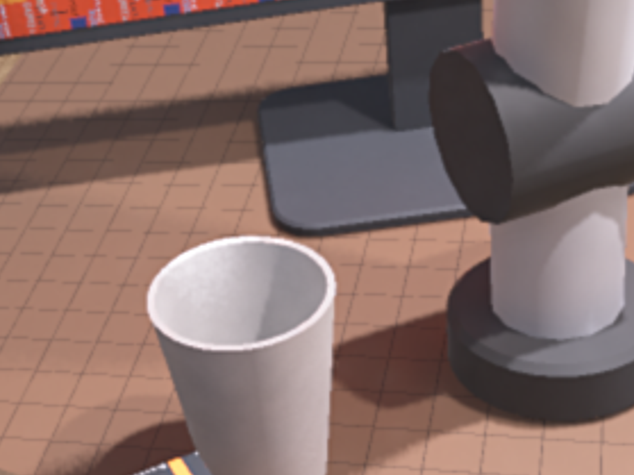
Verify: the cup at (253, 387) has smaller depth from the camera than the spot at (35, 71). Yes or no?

yes

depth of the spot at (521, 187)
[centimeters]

62.8 cm

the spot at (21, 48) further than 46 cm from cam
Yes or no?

yes

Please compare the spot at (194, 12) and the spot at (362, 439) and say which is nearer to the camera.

the spot at (362, 439)

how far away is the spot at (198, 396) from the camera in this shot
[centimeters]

62.7 cm

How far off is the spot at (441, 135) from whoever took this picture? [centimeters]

68.2 cm

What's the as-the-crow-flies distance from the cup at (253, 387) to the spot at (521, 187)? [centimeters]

14.0 cm

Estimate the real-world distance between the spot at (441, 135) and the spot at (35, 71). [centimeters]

46.2 cm

